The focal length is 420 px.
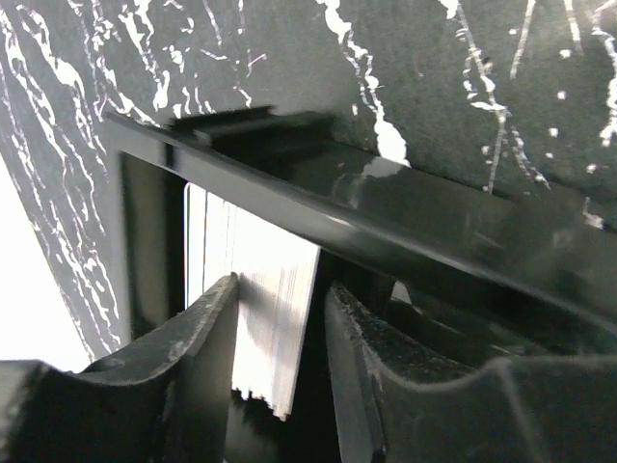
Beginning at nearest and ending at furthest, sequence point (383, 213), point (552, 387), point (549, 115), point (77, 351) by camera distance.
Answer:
point (552, 387), point (383, 213), point (549, 115), point (77, 351)

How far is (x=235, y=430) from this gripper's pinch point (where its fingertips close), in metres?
0.06

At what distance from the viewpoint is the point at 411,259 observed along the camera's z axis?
0.09m

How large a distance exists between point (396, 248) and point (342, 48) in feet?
0.32

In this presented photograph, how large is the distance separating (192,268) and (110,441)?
104mm

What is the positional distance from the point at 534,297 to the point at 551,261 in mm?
22

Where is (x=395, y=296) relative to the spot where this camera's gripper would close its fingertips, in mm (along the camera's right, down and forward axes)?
(45, 7, 20)

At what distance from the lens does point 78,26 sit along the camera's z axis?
0.822ft

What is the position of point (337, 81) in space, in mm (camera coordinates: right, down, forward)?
(11, -58, 164)

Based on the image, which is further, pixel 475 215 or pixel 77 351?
pixel 77 351

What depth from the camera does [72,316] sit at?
40.3 centimetres

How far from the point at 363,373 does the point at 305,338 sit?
2.00 inches

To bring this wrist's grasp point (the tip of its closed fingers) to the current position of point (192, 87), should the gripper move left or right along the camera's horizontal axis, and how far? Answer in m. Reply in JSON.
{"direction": "left", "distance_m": 0.049}

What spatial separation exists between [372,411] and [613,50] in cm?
11.5

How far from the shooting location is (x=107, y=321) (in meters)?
0.36

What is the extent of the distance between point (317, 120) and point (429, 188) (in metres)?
0.06

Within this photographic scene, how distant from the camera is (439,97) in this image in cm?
14.4

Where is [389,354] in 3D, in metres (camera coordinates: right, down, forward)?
(0.015, 0.023, 0.080)

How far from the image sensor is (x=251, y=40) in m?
0.18

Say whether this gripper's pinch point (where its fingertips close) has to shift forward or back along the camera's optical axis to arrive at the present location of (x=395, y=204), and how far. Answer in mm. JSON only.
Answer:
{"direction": "back", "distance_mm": 34}

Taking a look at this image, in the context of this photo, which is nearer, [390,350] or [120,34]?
[390,350]

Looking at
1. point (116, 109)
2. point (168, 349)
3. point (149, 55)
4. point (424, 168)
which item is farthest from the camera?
point (116, 109)

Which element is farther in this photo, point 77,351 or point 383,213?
point 77,351

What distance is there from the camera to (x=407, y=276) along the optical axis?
0.308 feet

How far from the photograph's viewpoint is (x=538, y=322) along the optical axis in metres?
0.08

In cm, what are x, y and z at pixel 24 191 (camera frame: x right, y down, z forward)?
(-26.9, -3.8, 37.9)

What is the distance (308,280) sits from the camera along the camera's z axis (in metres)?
0.12
